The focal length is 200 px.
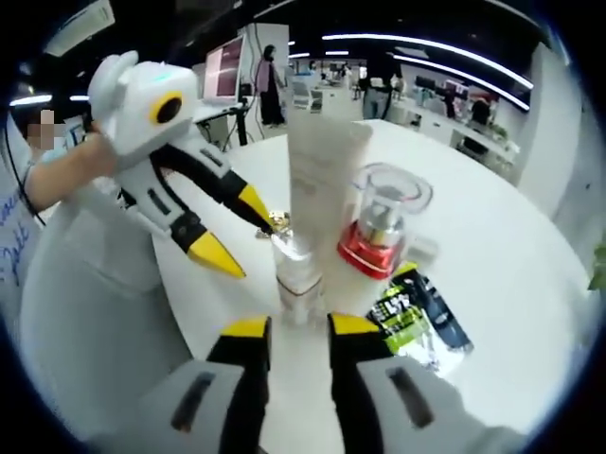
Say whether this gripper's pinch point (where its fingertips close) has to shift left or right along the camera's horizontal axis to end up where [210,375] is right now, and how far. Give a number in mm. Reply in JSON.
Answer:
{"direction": "left", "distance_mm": 41}

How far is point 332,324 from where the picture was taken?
0.10 meters

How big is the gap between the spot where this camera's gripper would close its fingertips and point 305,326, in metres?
0.08

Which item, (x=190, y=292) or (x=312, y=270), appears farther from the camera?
(x=190, y=292)

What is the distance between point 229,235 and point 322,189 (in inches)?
8.54

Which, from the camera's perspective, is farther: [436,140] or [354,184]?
[436,140]

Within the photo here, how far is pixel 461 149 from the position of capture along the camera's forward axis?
2.06m

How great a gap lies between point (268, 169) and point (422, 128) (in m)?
2.17

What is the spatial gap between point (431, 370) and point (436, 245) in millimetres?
171

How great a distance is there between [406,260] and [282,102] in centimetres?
361.9

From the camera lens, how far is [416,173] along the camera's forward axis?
458 mm

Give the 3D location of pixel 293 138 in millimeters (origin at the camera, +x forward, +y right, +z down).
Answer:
(117, -5, -55)

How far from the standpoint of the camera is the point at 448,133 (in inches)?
60.27

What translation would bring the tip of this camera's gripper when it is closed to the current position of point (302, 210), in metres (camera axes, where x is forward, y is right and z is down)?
(0.010, -0.010, -0.066)

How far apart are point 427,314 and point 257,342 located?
21.1 cm

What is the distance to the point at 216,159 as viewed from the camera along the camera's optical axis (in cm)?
16.0

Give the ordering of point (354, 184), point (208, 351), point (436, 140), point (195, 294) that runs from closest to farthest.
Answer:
1. point (354, 184)
2. point (208, 351)
3. point (195, 294)
4. point (436, 140)

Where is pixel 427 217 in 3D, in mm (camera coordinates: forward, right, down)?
(323, 240, -18)

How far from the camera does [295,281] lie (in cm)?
12.7

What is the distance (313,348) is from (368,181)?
16.8 centimetres

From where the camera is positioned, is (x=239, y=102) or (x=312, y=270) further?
(x=239, y=102)

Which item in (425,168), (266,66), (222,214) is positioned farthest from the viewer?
(266,66)

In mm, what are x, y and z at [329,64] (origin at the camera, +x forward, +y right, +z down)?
(3194, 603, -3478)

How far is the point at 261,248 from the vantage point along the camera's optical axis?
272mm

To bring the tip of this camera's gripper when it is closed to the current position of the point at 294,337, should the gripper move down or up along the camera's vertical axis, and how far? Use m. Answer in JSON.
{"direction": "down", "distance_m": 0.059}

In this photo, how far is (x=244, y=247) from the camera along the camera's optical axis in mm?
273

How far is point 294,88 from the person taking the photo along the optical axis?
2.83 metres
